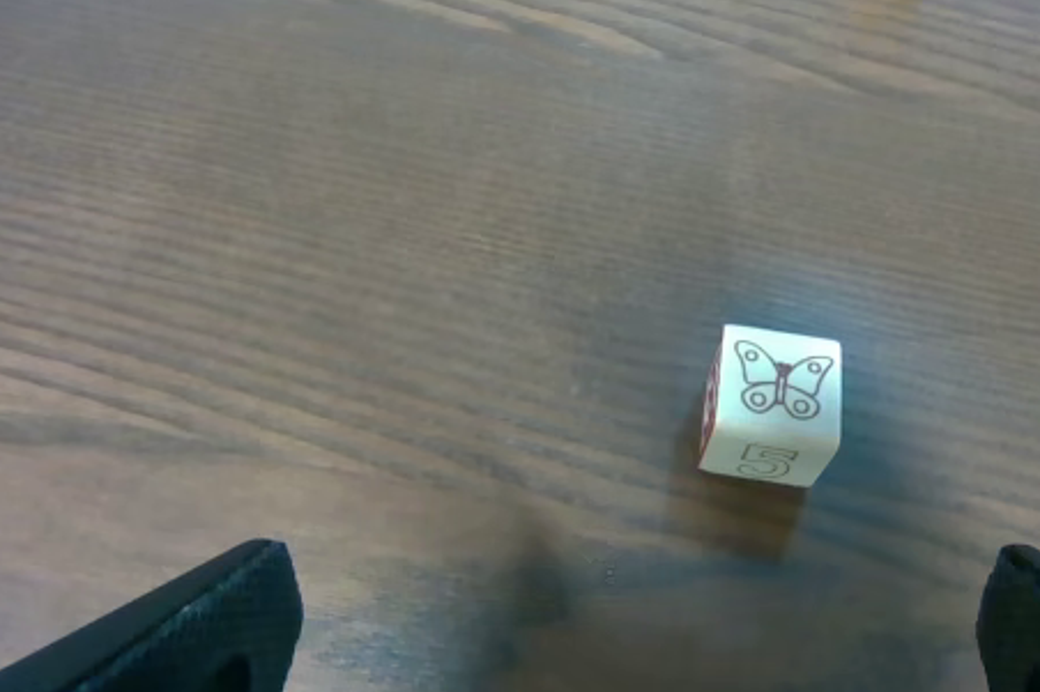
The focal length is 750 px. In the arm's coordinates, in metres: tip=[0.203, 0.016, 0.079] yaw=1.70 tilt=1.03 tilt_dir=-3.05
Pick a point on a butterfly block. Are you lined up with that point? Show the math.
Butterfly block: pixel (769, 403)
Where the gripper would land, going straight down: (599, 679)
Gap right in the picture ≈ 0.037 m
Gap up in the picture ≈ 0.057 m
Picture right, in the arm's axes = (cos(yaw), sin(yaw)) = (cos(1.70), sin(1.70)) = (-0.129, 0.992)
Picture up, in the arm's axes = (-sin(yaw), cos(yaw)) = (-0.992, -0.129)
Move = gap right × picture right + gap up × picture up = 0.037 × (-0.129, 0.992) + 0.057 × (-0.992, -0.129) = (-0.061, 0.029) m
New position = tip + move = (0.203, 0.016) + (-0.061, 0.029) = (0.142, 0.045) m
Length of the move = √((-0.061)² + 0.029²) = 0.068 m
Lined up (within 0.02 m)? 0.068 ≥ 0.02, so no
